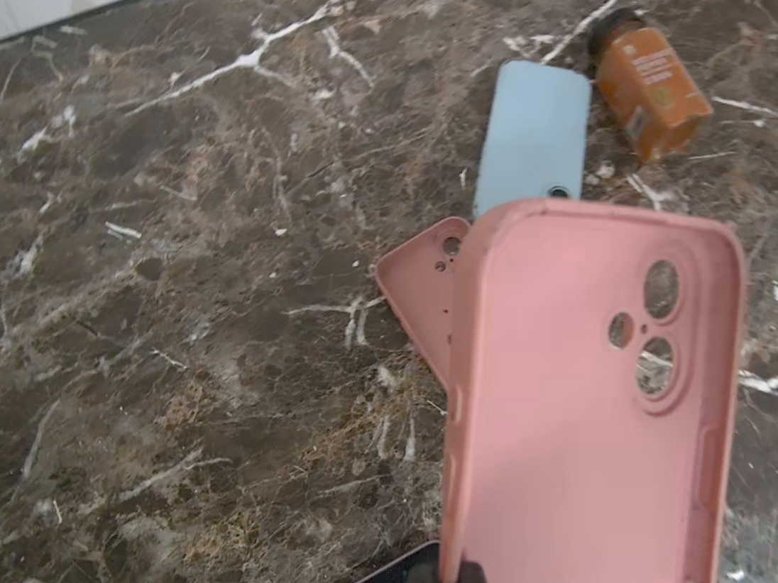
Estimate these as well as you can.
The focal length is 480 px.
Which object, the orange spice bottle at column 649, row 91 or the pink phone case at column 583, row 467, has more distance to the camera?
the orange spice bottle

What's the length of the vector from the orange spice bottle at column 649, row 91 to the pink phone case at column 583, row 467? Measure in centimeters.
approximately 31.9cm

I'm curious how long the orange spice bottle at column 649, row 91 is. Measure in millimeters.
approximately 113mm

